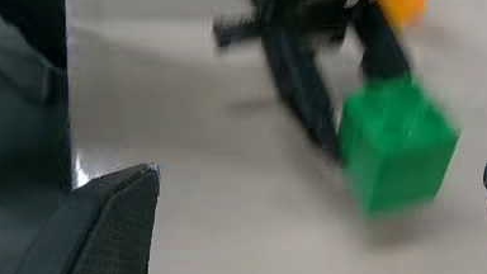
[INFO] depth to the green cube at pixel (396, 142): 19.3 centimetres.
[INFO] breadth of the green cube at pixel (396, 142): 4.8 centimetres.
